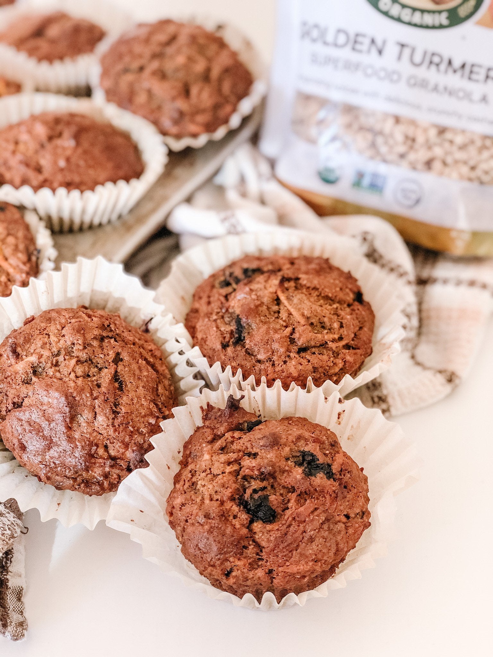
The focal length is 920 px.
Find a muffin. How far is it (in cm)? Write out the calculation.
Location: (267, 503)
Edges: (180, 468), (358, 541)
Apparent size = sqrt((358 - 180)**2 + (541 - 468)**2) = 192 px
Actual size ~ 6.8 cm
Depth = focal length * actual size / apparent size = 920 * 6.8 / 192 = 32.6 cm
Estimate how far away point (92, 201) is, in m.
0.430
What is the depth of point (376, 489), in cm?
35.3
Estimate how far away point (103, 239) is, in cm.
45.2
